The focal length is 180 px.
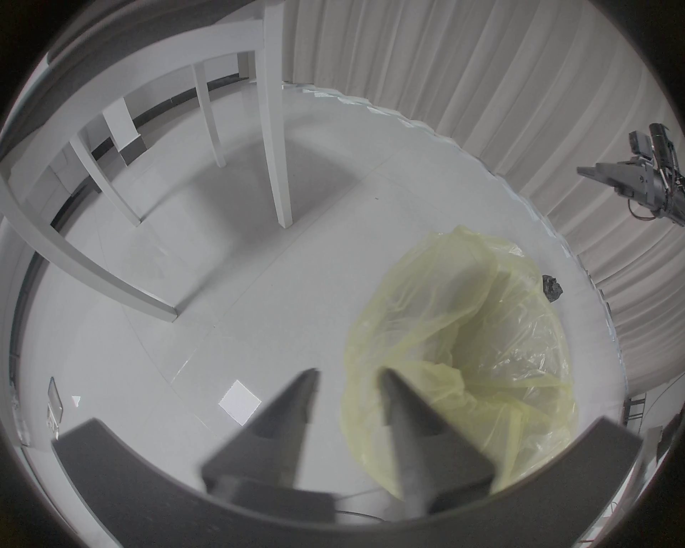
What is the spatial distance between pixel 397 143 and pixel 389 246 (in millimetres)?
600

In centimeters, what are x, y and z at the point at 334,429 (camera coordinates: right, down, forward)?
(-1.4, 27.5, 26.8)

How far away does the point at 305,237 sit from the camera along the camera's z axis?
42.6cm

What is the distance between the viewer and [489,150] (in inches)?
28.87

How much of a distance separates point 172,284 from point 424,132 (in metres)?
1.329

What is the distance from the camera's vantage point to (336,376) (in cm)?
31.3

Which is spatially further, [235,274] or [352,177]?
[352,177]

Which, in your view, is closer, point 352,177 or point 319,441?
point 319,441

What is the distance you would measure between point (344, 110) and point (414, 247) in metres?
0.957

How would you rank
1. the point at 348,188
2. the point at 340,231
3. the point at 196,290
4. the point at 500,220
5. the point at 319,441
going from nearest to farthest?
the point at 319,441
the point at 196,290
the point at 340,231
the point at 348,188
the point at 500,220

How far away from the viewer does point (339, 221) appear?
18.15 inches

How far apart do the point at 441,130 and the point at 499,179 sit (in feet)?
1.454

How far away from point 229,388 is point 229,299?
0.174m

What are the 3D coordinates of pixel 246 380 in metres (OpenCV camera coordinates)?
(-0.173, 0.190, 0.282)

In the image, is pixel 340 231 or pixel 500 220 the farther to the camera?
pixel 500 220

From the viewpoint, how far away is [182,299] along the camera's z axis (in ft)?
1.042

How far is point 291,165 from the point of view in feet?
1.764

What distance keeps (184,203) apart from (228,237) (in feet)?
0.752

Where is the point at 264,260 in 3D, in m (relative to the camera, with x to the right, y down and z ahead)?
(-0.170, -0.030, 0.385)

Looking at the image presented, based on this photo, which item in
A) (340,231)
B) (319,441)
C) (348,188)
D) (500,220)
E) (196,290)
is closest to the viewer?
(319,441)

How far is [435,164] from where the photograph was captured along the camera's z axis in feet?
2.256

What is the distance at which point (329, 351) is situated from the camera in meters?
0.330

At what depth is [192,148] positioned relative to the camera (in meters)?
0.536
